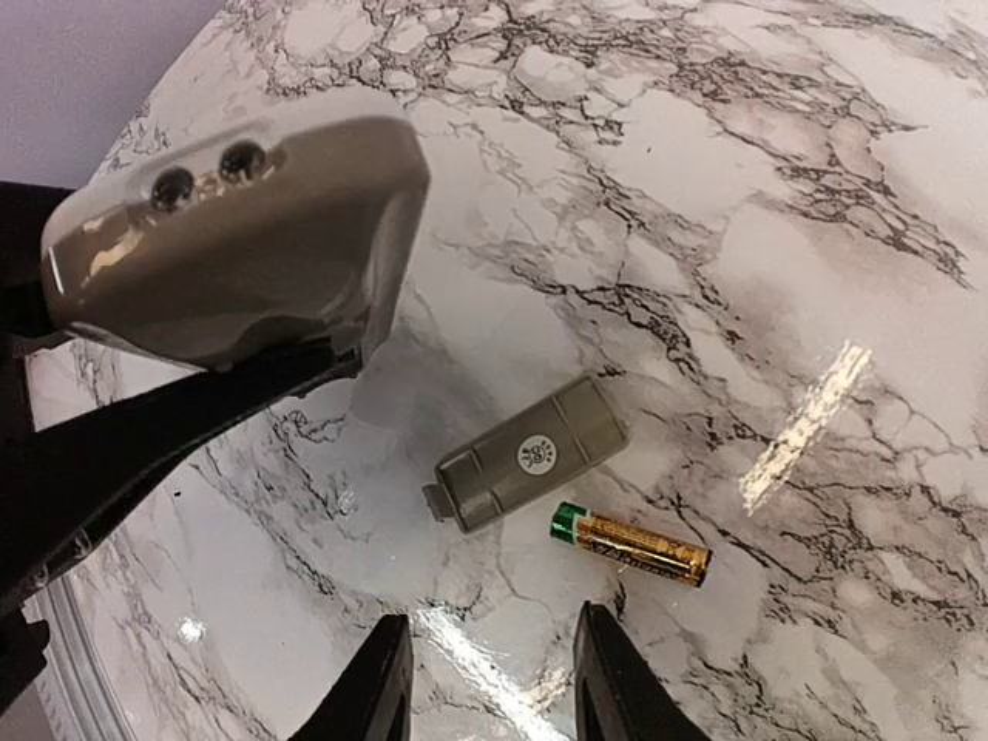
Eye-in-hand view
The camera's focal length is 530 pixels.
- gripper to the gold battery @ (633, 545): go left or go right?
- right
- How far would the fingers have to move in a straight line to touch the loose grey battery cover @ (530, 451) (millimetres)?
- 63 millimetres
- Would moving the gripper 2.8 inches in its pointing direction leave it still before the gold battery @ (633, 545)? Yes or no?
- no
